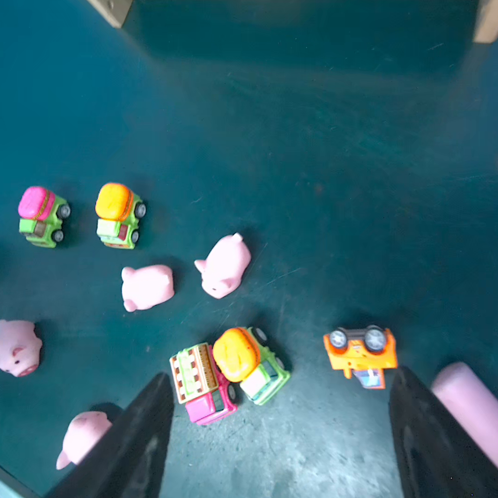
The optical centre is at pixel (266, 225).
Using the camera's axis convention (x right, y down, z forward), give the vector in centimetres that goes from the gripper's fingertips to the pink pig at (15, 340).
(-22.6, 5.8, 18.0)
